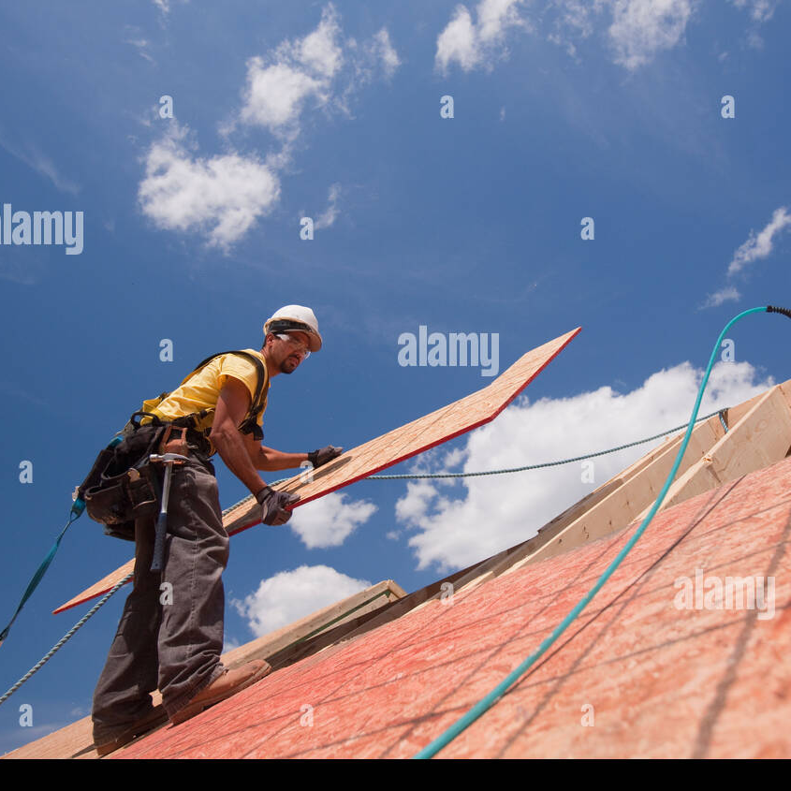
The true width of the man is 0.5 meters.
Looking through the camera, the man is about 2.0 meters away.
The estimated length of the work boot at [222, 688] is 0.3 meters.
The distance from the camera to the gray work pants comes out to 1.9 meters.
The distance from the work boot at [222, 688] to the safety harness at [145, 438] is 0.8 meters.
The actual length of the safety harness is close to 0.8 meters.
